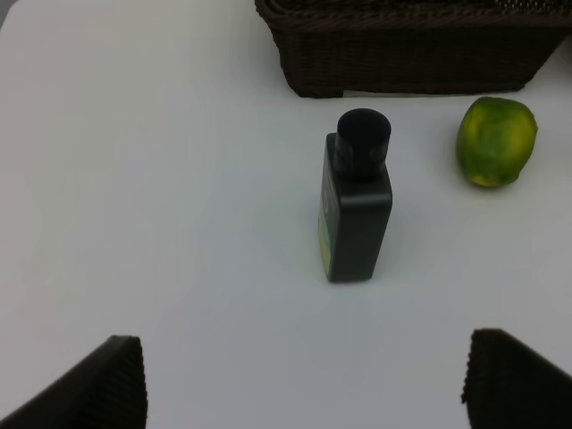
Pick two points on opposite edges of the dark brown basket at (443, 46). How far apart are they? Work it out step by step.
True size ≈ 24.2 cm
Edge pixels: (279, 48), (554, 48)
Size in the image = 554 - 279 = 275 px
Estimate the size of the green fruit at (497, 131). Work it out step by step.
True size ≈ 7.6 cm
Edge pixels: (486, 186), (504, 99)
Size in the image = sqrt((504 - 486)^2 + (186 - 99)^2) = 89 px
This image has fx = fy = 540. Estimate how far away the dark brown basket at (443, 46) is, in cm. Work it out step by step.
Distance from the camera = focal length * true size / size in the image = 540 * 24.2 / 275 = 47.5 cm
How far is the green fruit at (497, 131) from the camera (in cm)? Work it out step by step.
Distance from the camera = focal length * true size / size in the image = 540 * 7.6 / 89 = 46.1 cm
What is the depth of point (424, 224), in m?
0.446
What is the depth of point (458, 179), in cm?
47.5
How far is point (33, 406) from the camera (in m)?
0.089
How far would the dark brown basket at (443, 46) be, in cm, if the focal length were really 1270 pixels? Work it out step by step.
Distance from the camera = focal length * true size / size in the image = 1270 * 24.2 / 275 = 111.8 cm
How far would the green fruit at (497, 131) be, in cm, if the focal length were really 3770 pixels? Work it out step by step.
Distance from the camera = focal length * true size / size in the image = 3770 * 7.6 / 89 = 321.9 cm
